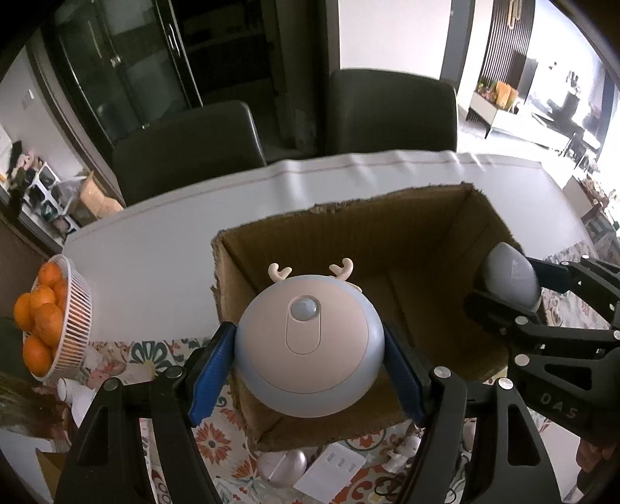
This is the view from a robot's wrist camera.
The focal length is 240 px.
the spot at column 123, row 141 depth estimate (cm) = 36.1
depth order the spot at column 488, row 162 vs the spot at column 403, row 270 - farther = spot at column 488, row 162
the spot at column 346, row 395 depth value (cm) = 8.4
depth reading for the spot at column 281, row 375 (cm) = 8.6
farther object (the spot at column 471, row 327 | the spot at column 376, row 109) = spot at column 376, row 109
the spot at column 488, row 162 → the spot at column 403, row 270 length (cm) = 41.9
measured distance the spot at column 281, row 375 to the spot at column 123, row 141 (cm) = 58.2
